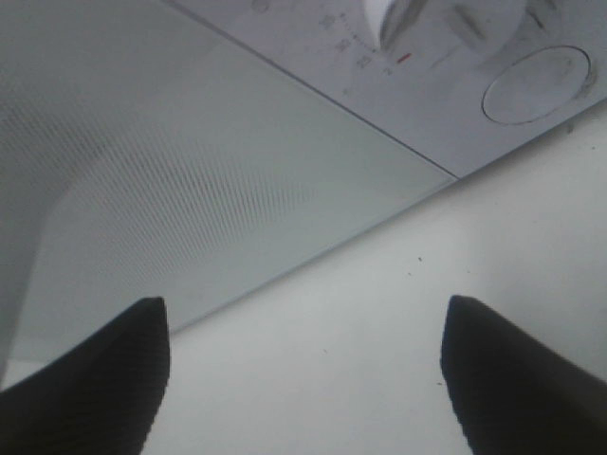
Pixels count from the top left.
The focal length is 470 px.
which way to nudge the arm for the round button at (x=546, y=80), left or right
right
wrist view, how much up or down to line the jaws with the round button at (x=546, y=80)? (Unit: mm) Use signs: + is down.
-55
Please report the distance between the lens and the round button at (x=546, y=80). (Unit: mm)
162
